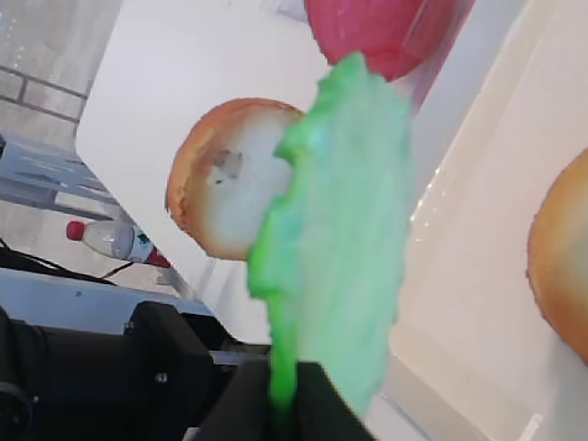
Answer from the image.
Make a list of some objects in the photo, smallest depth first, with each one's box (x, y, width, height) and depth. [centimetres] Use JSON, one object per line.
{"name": "bread bun", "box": [167, 99, 136, 160], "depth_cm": 32.1}
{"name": "plastic bottle", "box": [67, 221, 103, 47], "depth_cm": 112.2}

